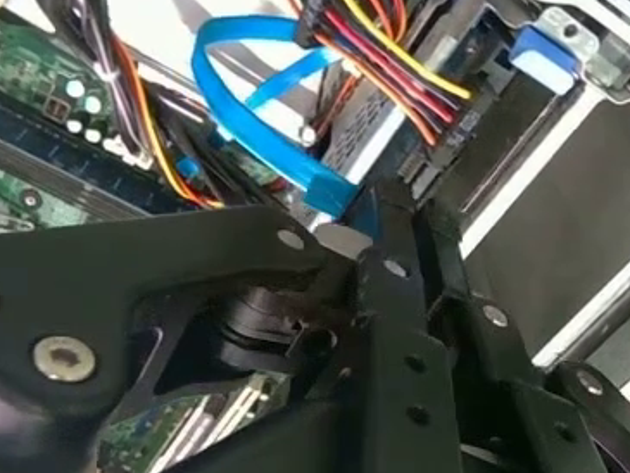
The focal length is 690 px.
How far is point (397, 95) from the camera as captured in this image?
179 mm

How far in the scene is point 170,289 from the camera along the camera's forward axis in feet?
0.306

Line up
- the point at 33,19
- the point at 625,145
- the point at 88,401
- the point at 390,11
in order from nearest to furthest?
the point at 88,401 → the point at 390,11 → the point at 625,145 → the point at 33,19

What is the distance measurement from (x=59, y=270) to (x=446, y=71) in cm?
12.7

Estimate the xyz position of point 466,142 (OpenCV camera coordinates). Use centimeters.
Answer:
(4.2, -2.6, 18.8)

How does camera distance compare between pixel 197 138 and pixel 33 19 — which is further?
pixel 33 19

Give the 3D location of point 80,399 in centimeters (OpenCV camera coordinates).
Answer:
(-2.4, 1.7, 7.1)

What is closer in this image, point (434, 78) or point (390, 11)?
point (434, 78)

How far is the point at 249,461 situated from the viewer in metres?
0.076

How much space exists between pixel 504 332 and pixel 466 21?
0.303 feet

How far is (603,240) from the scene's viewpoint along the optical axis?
0.709 ft

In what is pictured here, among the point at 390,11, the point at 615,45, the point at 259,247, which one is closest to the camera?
the point at 259,247

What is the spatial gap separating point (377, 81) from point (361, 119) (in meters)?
0.048

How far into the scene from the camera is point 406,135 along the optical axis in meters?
0.194

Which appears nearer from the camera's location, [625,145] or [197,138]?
[625,145]

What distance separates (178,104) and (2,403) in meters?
0.230

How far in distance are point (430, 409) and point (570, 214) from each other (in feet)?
0.638

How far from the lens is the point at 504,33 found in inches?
6.88

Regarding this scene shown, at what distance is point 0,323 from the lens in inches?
2.93

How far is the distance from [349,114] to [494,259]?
109mm

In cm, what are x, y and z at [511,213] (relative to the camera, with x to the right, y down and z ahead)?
(9.3, -1.1, 31.8)

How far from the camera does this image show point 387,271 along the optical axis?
12.0 centimetres

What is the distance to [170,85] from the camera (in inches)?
11.36
